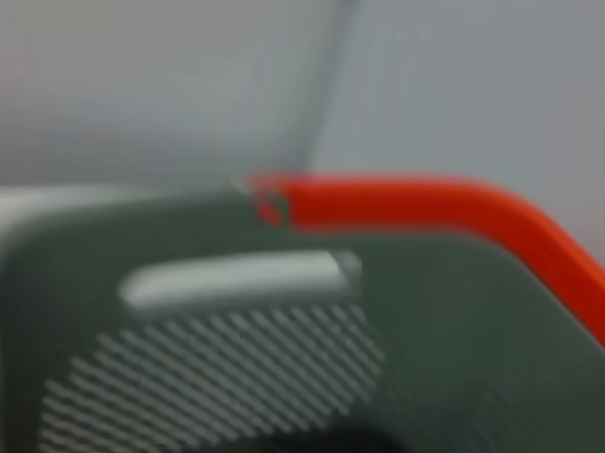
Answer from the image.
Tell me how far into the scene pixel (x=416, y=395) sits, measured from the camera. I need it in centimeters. Roughly 50.4 centimeters from the viewpoint.
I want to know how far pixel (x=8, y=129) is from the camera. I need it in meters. About 0.678 meters from the camera.
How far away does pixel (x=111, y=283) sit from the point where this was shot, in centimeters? It's roughly 38.0 centimeters from the lens.
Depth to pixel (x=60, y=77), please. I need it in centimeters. That's 66.3 centimeters.
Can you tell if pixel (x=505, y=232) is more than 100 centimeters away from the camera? no
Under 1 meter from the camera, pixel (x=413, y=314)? yes
